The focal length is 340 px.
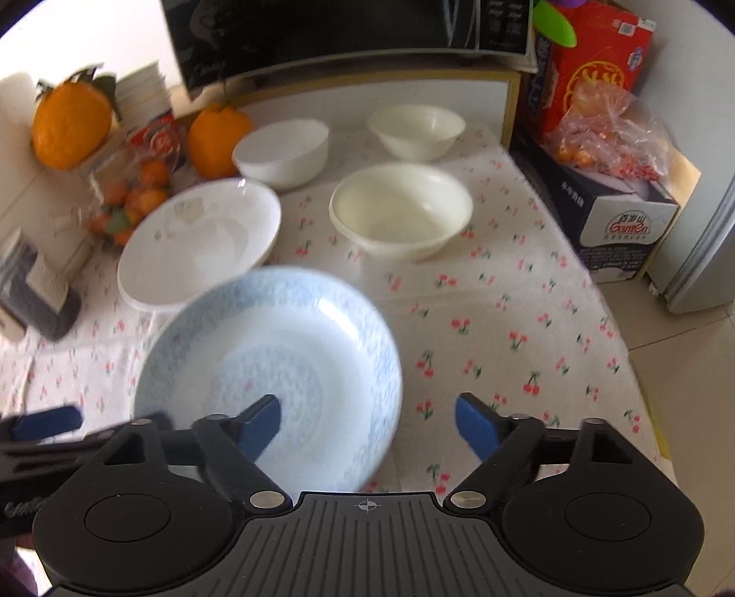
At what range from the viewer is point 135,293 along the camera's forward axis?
0.261m

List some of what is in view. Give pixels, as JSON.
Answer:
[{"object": "red box", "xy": [592, 60]}]

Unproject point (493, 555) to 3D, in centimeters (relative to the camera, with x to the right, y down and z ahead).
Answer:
(1.9, 3.7, 4.1)

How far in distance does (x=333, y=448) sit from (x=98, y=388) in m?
0.221

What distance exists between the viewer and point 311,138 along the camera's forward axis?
1.166 ft

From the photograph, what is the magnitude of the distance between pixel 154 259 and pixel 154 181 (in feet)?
0.335

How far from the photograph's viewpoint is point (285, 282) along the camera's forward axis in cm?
23.1

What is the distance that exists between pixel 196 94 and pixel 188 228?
0.200 m

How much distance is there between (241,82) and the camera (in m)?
0.395

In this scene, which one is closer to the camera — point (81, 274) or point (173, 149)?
point (81, 274)

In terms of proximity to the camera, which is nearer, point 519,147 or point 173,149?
point 173,149

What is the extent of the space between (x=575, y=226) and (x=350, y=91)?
43.7 cm

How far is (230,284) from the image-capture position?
9.09 inches

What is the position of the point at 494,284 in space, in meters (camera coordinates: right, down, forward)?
(0.101, -0.026, 0.262)

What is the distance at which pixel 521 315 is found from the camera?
24.3 centimetres

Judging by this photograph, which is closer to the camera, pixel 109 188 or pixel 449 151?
pixel 109 188

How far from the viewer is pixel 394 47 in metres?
0.317

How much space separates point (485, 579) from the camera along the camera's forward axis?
1.45 inches
